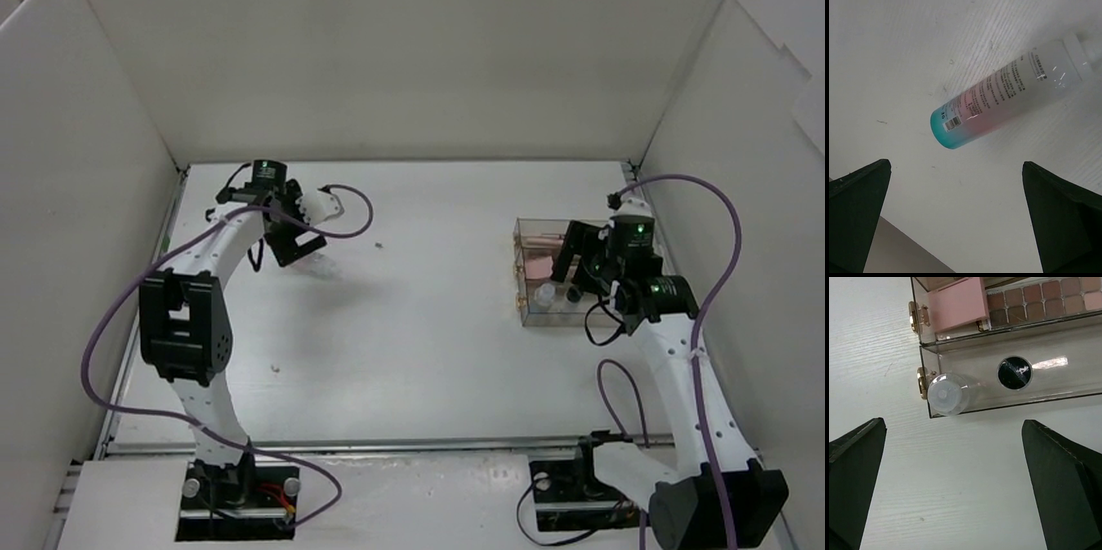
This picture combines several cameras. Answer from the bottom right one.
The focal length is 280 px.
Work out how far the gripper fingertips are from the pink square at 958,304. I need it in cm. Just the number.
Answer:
20.8
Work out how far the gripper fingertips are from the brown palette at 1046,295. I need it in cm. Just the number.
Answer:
22.8
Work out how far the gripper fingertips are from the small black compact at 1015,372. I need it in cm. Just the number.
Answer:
11.6
